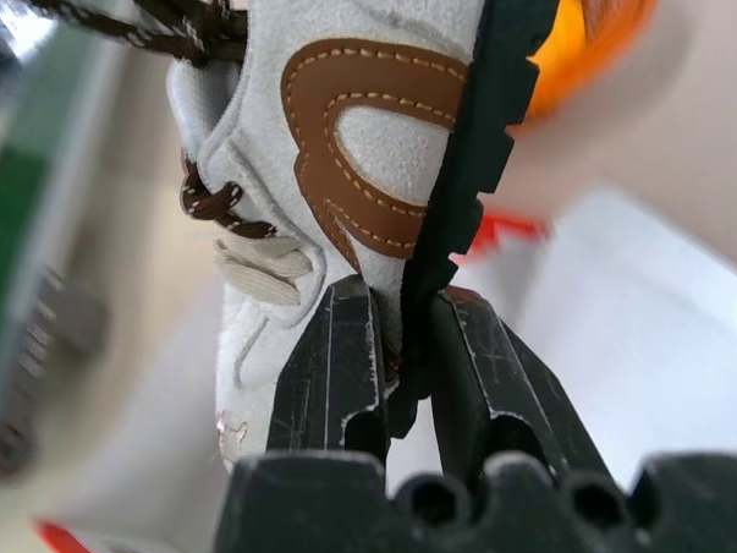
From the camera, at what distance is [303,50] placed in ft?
0.257

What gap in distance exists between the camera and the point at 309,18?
75 mm

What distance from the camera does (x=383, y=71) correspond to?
7.4 centimetres

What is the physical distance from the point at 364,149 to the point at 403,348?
4.1cm

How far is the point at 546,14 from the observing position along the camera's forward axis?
69 millimetres

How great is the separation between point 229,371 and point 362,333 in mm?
76

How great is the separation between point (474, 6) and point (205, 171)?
65 millimetres

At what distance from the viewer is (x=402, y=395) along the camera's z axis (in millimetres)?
104

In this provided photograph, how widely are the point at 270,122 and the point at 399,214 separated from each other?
3.1cm

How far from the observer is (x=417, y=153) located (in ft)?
0.252

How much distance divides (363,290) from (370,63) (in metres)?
0.038

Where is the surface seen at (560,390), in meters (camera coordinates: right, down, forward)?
(0.027, 0.016, 0.067)

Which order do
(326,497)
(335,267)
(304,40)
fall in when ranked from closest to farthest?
(326,497) < (304,40) < (335,267)

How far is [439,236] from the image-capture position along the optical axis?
0.083m

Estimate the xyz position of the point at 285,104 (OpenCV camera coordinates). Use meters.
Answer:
(-0.015, -0.031, 0.085)

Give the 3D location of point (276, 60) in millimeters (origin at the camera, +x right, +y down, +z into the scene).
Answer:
(-16, -37, 82)

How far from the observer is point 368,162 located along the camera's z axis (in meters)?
0.081

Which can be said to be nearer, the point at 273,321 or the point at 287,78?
the point at 287,78

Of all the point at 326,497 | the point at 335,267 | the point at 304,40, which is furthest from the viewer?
the point at 335,267

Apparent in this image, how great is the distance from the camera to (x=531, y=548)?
5.0cm

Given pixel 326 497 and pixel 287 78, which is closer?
pixel 326 497

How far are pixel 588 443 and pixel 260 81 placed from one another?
7.8cm
